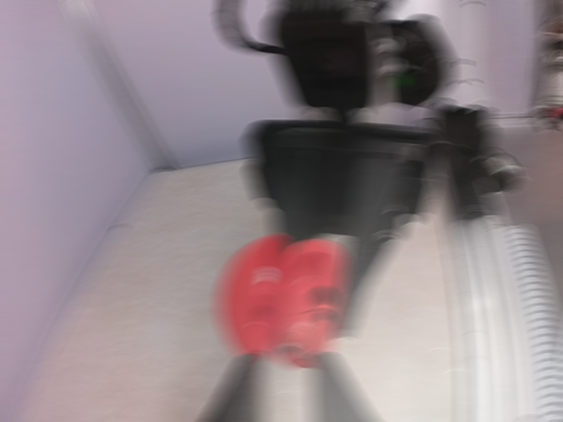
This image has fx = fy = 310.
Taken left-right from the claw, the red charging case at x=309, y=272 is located 9 mm right.
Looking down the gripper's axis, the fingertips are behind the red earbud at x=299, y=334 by 10 mm.
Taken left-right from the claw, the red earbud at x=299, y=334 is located 5 mm right.
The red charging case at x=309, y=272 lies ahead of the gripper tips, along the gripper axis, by 31 mm.
